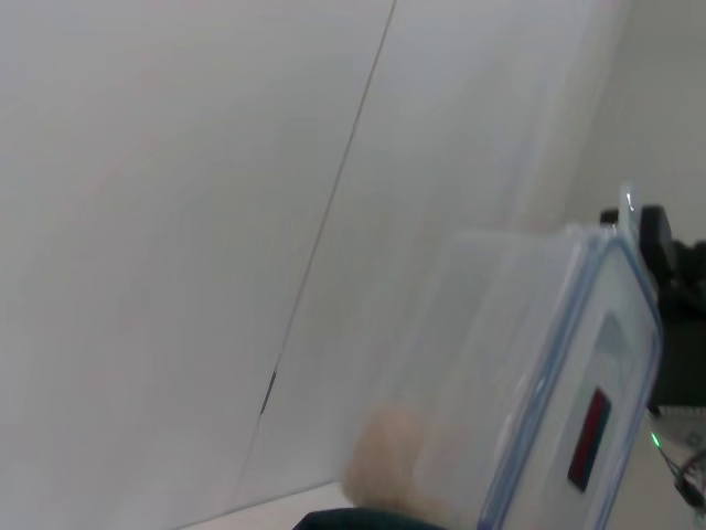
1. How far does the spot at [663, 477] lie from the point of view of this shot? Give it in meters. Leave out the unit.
1.532
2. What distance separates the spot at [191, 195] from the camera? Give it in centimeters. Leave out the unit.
48.8
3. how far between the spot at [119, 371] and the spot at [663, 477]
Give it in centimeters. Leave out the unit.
143.0
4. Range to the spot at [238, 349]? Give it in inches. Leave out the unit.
23.5
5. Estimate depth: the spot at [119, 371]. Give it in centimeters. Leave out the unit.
47.6
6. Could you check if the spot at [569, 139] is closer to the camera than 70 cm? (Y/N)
N
